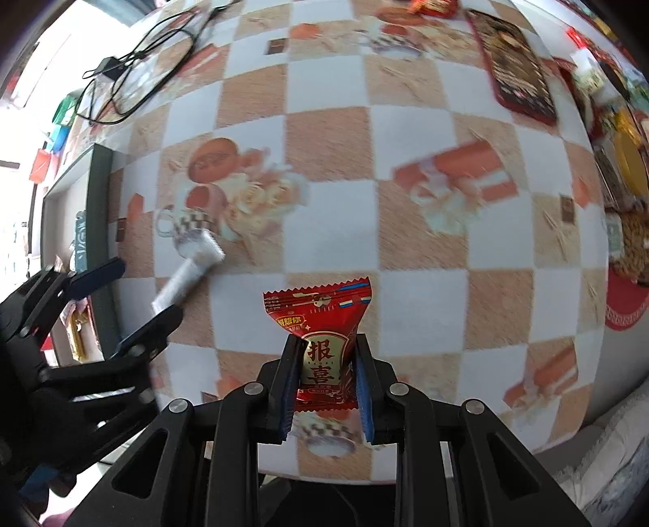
Point (417,142) sits 16 centimetres from the camera.
Point (139,403) has a depth from the camera of 8 centimetres.
The camera is separated from point (271,475) by 20 centimetres.
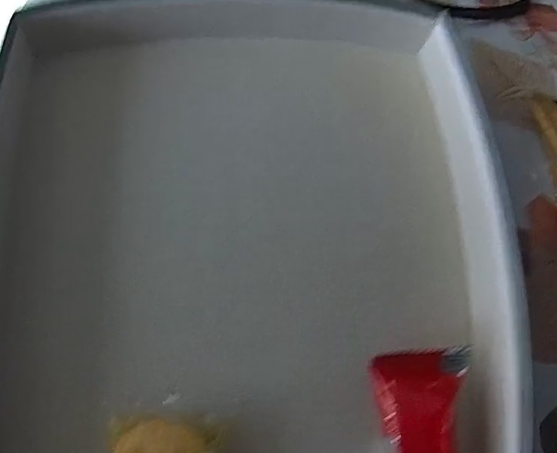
Point (238,10) sits 21 centimetres from the camera.
Point (533,207) has a depth from the camera of 22 centimetres.
The camera is separated from point (187,376) by 16 centimetres.
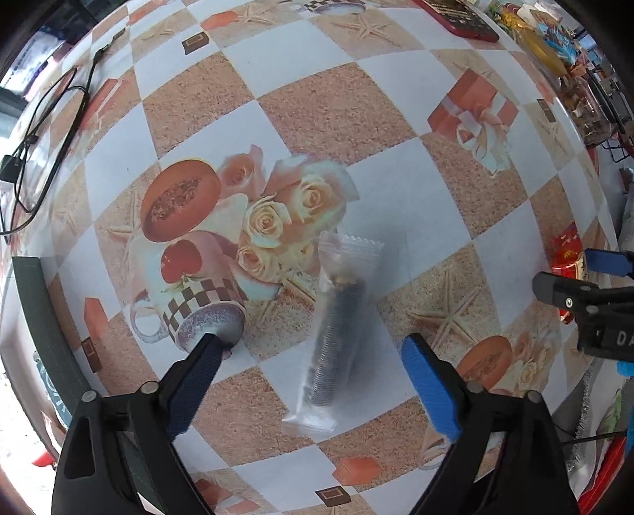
Point (263,367) sits 11 centimetres from the camera.
Point (236,348) has a depth from the camera of 11 centimetres.
The camera is separated from point (295,361) by 11 centimetres.
